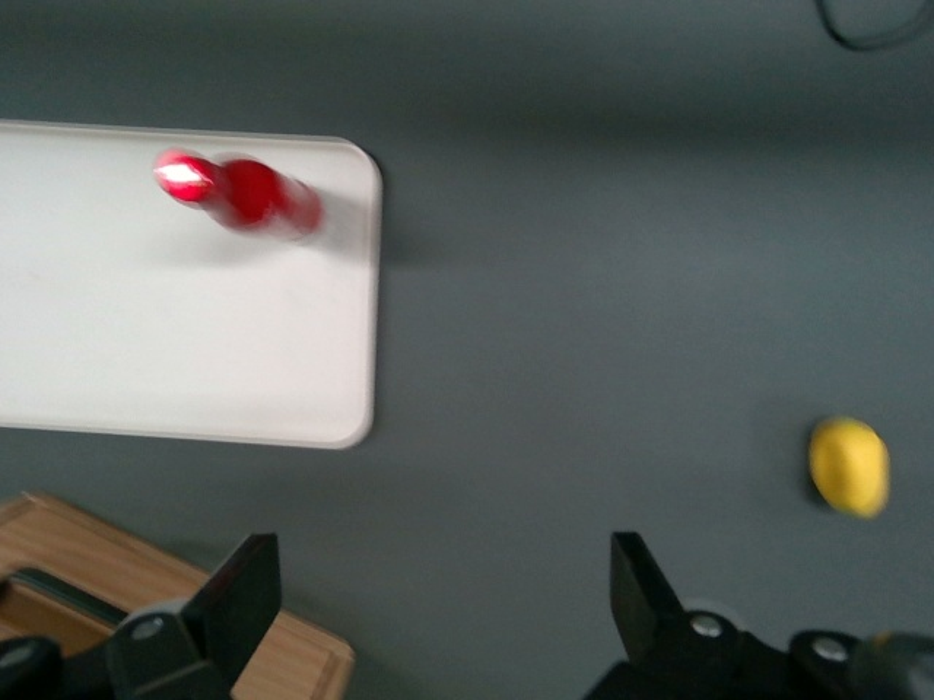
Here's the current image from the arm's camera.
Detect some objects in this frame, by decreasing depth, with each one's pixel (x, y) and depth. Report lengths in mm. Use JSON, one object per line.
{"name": "white tray", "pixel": [124, 308], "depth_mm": 504}
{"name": "yellow lemon", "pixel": [848, 461], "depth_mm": 473}
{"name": "red bottle", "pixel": [244, 194], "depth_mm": 364}

